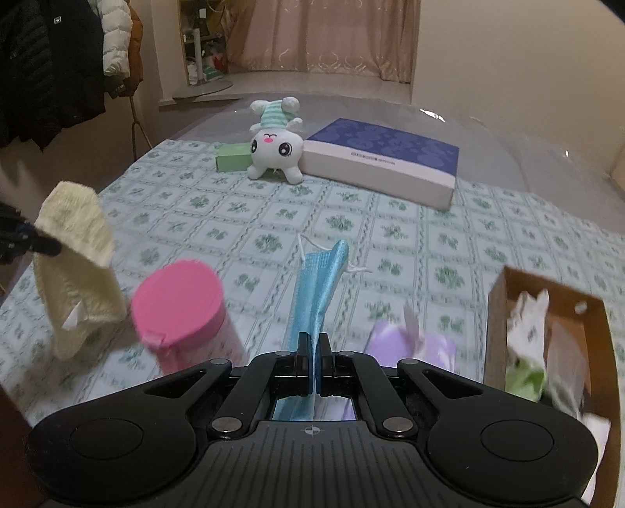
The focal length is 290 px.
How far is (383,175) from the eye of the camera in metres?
0.564

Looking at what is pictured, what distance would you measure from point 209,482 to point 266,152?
608 mm

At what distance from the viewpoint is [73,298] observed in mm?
252

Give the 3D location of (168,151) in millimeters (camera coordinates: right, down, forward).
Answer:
(-437, -358, 762)

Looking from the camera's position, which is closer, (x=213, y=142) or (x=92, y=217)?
(x=92, y=217)

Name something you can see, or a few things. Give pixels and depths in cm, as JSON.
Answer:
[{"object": "blue mask", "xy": [318, 289], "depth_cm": 16.2}, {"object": "pink-lidded canister", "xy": [178, 309], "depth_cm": 23.5}]

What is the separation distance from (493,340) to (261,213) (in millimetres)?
449

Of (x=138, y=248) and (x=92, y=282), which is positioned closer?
(x=92, y=282)

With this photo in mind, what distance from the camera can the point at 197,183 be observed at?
632 millimetres

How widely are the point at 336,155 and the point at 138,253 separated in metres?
0.444

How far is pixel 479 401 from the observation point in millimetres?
63

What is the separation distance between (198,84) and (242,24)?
2.387ft

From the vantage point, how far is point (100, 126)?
114.4 cm

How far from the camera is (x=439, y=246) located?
474mm

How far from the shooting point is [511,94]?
0.920 meters

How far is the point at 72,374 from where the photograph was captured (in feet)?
0.990

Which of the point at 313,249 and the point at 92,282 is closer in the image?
the point at 92,282

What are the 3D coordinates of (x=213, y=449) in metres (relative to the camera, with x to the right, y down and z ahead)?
(-0.021, 0.039, 0.051)
